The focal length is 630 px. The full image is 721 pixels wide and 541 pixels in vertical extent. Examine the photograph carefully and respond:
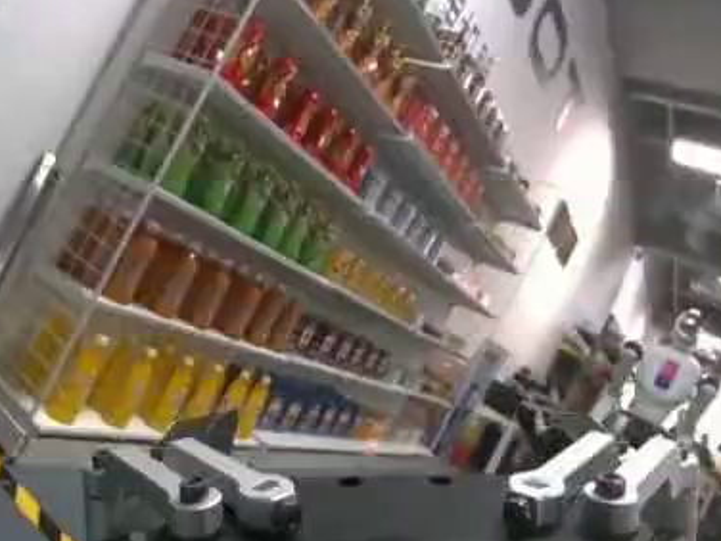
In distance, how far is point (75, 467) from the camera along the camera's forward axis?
1485 mm

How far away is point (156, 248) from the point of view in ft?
5.145

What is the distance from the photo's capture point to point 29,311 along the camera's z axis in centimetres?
146.0

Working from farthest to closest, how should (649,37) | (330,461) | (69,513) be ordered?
(649,37) → (330,461) → (69,513)

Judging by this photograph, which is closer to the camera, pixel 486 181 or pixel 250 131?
pixel 250 131

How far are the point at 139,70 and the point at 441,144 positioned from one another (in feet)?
3.917

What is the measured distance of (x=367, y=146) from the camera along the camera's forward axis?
2005 mm

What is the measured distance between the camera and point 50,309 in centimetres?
144.0

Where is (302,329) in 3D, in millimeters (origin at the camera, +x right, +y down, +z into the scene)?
(-211, 210, 2263)

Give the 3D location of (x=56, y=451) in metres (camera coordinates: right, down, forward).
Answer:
(-0.699, 0.416, 1.423)

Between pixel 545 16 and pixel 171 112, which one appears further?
pixel 545 16

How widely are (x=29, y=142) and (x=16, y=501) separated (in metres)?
0.755

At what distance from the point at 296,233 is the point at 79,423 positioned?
0.803 metres

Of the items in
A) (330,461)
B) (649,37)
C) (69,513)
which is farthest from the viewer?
(649,37)

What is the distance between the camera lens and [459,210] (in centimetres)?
266.2

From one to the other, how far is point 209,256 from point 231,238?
0.122 m

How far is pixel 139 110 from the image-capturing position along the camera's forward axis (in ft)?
4.768

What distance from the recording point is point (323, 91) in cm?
187.0

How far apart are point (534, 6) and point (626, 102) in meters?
1.981

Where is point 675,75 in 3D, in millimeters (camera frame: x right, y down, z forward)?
(1933, -1191, 3821)

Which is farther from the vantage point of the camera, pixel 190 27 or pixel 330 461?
pixel 330 461

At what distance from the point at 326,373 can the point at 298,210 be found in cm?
83.1

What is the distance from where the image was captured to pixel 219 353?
190.9 centimetres
